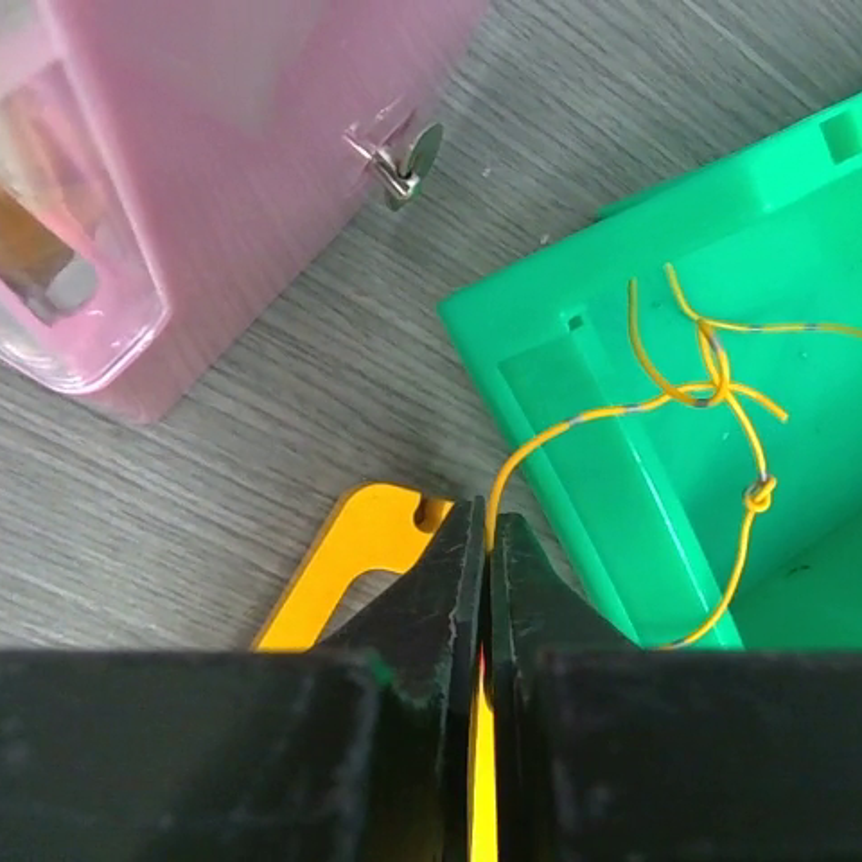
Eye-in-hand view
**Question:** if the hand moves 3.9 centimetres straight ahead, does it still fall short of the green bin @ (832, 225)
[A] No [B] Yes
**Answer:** B

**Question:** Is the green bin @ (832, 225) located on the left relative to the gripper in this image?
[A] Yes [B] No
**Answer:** B

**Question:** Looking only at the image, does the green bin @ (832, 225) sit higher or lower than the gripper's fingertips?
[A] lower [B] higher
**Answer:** B

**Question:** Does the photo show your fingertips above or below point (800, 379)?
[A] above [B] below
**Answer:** B

